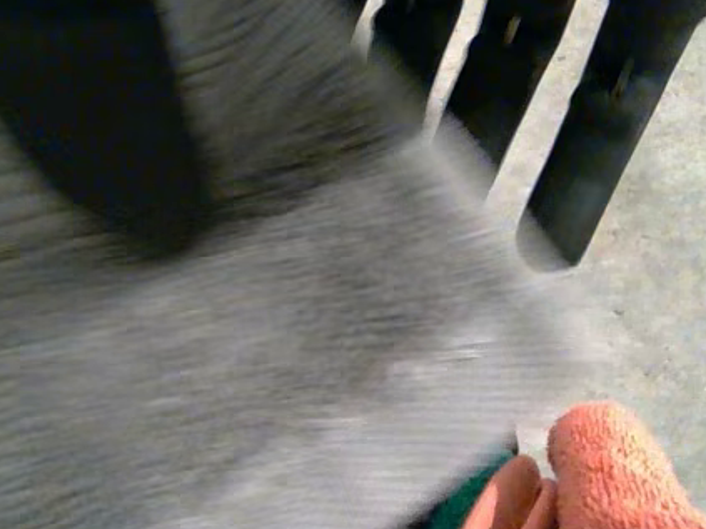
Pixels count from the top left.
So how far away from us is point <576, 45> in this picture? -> I'd say 47.9 centimeters.
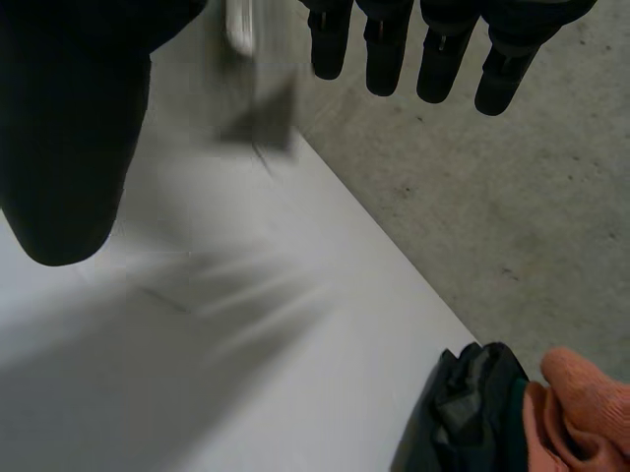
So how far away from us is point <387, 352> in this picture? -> I'd say 35.9 centimeters.
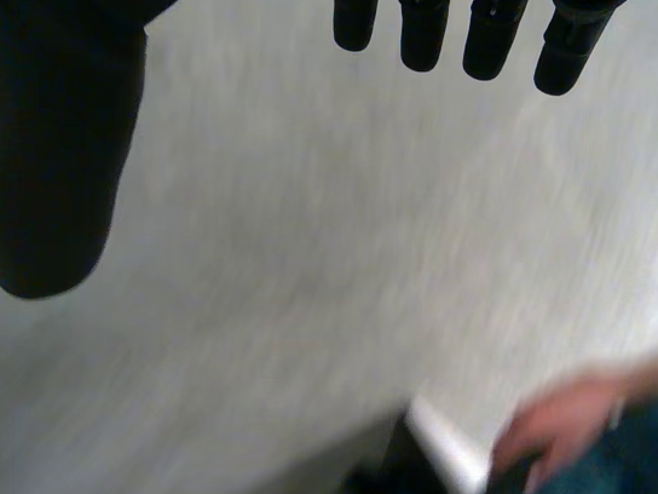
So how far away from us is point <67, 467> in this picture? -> I'd say 90.0 centimeters.
